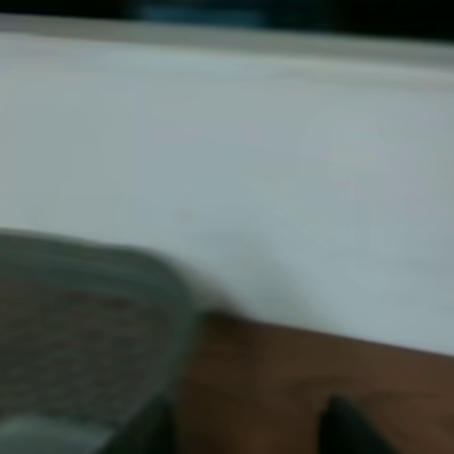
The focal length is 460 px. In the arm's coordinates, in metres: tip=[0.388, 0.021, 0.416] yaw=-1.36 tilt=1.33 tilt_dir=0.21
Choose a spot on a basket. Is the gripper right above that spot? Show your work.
Basket: pixel (44, 262)
Going straight down, the gripper lands: below the image
Offset right in the image ≈ -0.160 m
Offset up in the image ≈ 0.223 m
Image right, in the arm's axes = (cos(yaw), sin(yaw)) = (cos(-1.36), sin(-1.36)) = (0.209, -0.978)
Image up, in the arm's axes = (-sin(yaw), cos(yaw)) = (0.978, 0.209)
Move = offset right * image right + offset up * image up = -0.160 * (0.209, -0.978) + 0.223 * (0.978, 0.209) = (0.185, 0.203) m
Target = tip + move = (0.388, 0.021) + (0.185, 0.203) = (0.573, 0.224) m
Distance to move = sqrt(0.185^2 + 0.203^2) = 0.275 m
Lined up (within 0.02 m)? 0.275 >= 0.02, so no
